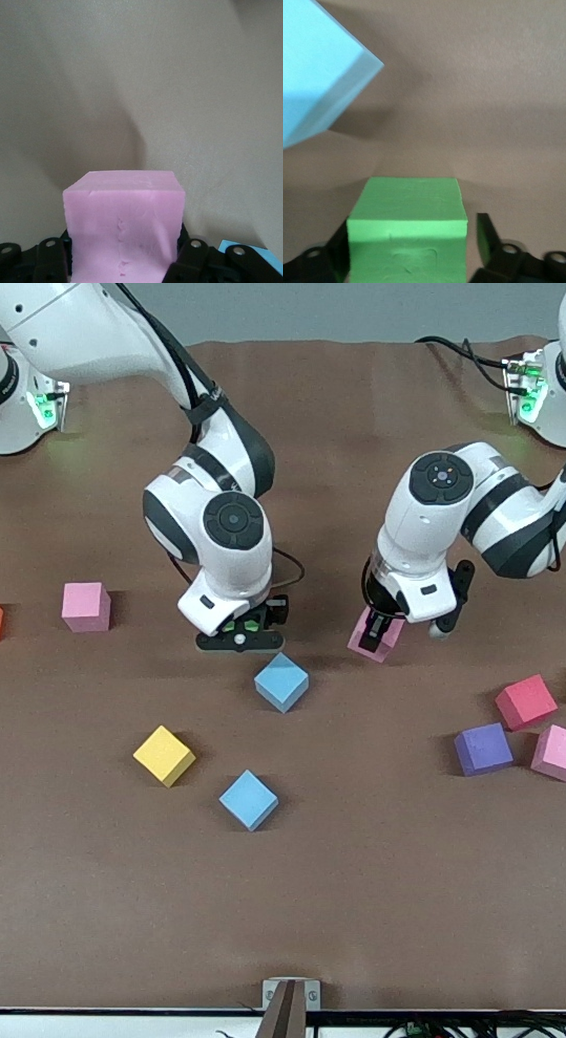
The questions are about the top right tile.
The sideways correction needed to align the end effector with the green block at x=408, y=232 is 2 mm left.
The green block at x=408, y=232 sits 118 mm from the camera.
